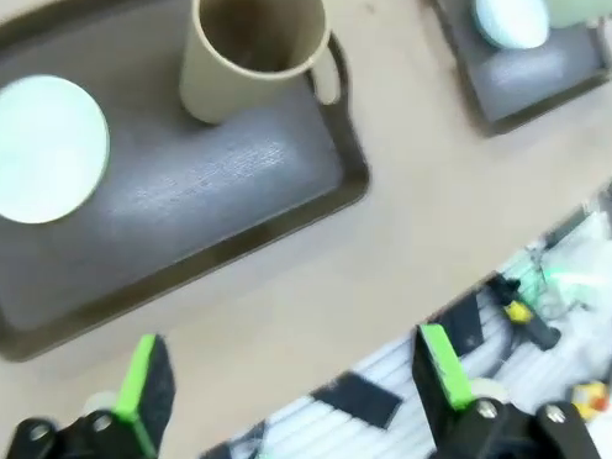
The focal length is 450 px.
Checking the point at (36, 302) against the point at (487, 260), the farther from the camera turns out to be the point at (487, 260).
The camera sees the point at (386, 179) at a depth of 47 cm.
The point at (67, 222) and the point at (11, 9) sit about 22 cm from each other.
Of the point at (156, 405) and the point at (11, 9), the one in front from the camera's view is the point at (156, 405).
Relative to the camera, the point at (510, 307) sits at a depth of 69 cm.
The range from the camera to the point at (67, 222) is 35 cm.
